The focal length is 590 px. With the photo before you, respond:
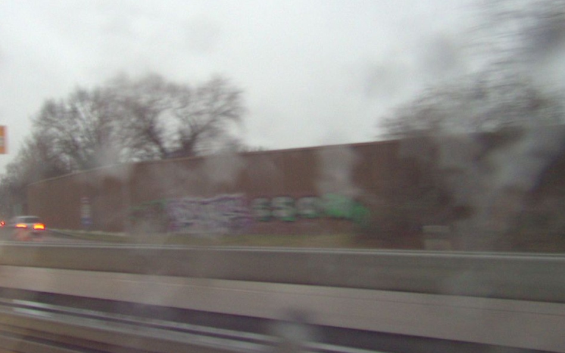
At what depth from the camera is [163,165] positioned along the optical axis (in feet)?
127

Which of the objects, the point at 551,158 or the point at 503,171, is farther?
the point at 503,171

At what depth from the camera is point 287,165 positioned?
34.2m

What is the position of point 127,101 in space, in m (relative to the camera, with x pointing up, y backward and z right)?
(5.47, -43.30, -11.58)

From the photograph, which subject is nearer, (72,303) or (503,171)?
(72,303)

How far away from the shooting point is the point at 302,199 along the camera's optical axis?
3387cm

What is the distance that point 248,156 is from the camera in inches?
1396

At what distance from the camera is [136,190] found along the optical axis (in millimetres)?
39799

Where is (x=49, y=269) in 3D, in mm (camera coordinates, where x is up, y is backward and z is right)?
(-683, -4284, -1777)

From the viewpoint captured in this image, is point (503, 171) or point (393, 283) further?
point (503, 171)

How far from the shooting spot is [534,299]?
2.60 meters

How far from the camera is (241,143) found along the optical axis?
1741 inches

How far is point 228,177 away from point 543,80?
57.6 ft

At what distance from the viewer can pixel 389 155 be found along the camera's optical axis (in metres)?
27.3

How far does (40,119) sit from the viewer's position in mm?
58875

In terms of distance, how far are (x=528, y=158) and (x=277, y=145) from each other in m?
13.7

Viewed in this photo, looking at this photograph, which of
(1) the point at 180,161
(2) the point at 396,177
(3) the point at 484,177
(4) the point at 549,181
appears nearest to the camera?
(4) the point at 549,181

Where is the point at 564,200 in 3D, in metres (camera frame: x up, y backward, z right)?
(-0.93, -24.27, 10.37)

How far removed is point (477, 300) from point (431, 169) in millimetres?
24888

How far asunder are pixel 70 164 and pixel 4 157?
23.2m

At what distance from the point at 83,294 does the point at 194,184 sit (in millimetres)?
27007

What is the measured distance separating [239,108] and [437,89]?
1484 cm

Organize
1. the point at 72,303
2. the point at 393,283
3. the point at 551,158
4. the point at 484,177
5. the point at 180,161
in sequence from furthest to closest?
the point at 180,161 > the point at 484,177 > the point at 551,158 > the point at 72,303 > the point at 393,283
